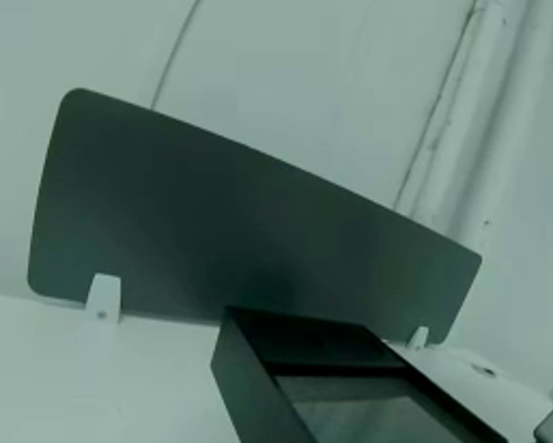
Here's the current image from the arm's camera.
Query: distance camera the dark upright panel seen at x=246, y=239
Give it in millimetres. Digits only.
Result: 438
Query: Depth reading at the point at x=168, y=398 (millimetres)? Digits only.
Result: 276
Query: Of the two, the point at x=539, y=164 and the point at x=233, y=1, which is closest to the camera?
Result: point at x=233, y=1
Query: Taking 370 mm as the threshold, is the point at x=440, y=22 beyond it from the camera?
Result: yep
